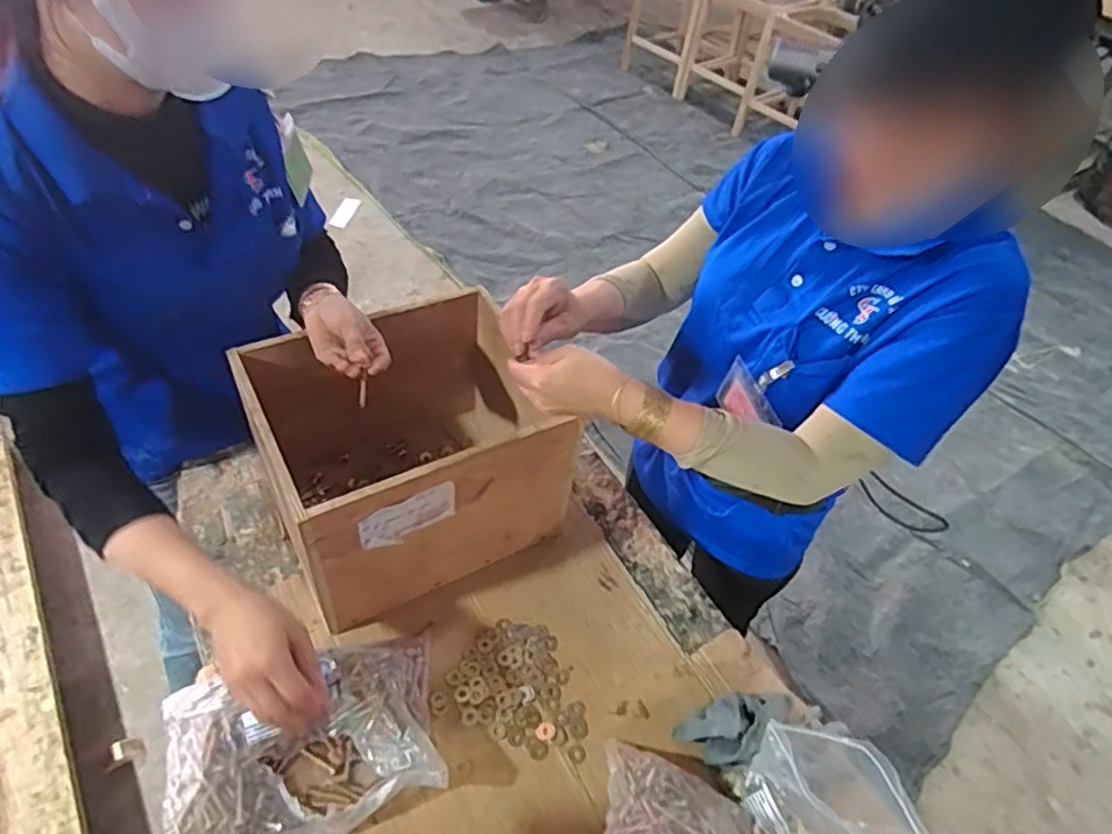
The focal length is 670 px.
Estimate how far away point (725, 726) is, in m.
0.72
